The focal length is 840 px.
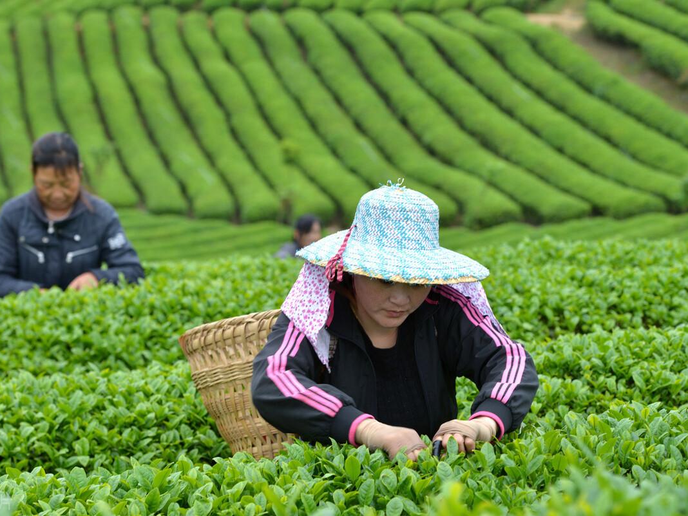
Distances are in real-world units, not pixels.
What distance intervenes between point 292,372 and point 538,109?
29098 mm

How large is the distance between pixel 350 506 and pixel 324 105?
103 ft

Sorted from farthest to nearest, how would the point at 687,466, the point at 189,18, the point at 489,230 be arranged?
the point at 189,18, the point at 489,230, the point at 687,466

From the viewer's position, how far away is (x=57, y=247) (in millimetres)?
6040

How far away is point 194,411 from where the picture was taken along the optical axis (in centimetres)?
389

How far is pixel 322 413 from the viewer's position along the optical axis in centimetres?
264

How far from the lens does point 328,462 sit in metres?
2.51

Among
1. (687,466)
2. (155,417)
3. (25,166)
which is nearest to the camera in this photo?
(687,466)

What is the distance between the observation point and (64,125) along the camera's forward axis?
111 ft

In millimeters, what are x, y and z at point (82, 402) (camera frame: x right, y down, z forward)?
(-1219, 673, 3916)

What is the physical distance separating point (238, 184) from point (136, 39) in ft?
41.2

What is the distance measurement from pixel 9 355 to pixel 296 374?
3018mm

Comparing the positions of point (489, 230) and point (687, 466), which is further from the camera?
point (489, 230)

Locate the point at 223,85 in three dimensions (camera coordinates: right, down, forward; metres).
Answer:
(-4.96, -7.09, 34.55)

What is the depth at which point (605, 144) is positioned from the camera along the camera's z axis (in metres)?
28.5

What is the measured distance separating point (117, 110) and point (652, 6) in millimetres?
21764

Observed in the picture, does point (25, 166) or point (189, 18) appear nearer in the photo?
point (25, 166)

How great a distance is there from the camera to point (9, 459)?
3.68 metres

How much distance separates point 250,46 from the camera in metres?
37.0

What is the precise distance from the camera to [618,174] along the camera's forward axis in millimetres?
26838

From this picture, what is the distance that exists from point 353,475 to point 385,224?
81 cm

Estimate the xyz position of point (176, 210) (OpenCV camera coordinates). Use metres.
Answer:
(-5.66, -1.59, 28.36)

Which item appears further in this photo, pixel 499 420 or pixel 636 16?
pixel 636 16
